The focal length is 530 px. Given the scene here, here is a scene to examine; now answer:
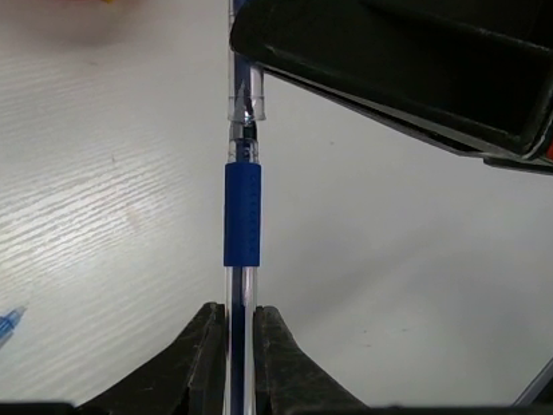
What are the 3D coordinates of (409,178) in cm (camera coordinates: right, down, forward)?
(10.6, -2.2, 42.8)

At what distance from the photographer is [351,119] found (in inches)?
16.67

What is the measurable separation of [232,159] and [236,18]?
3.7cm

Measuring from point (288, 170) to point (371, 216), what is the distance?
0.238 feet

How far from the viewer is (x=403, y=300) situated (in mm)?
375

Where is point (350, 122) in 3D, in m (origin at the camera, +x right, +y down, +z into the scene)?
(0.058, -0.066, 0.421)

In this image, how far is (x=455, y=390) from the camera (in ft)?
1.20

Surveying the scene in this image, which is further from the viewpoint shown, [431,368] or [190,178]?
[431,368]

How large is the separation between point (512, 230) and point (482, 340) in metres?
0.12

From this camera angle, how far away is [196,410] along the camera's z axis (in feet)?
0.24

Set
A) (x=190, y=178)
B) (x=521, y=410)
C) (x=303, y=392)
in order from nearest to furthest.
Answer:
(x=521, y=410) < (x=303, y=392) < (x=190, y=178)

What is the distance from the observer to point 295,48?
0.14m

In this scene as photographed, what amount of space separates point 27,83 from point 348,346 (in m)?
0.25

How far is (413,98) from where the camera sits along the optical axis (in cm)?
13.8

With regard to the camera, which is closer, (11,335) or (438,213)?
(11,335)

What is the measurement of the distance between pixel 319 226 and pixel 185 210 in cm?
9.7

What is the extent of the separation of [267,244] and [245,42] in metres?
0.21

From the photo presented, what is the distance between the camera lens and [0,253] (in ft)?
0.86

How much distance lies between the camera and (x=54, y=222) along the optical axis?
28.1 centimetres

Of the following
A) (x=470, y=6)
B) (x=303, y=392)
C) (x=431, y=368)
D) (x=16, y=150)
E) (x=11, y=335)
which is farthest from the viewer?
(x=431, y=368)

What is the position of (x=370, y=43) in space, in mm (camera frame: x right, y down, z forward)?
(24, -42, 140)

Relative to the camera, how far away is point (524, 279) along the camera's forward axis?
447mm

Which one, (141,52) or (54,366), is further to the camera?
(141,52)
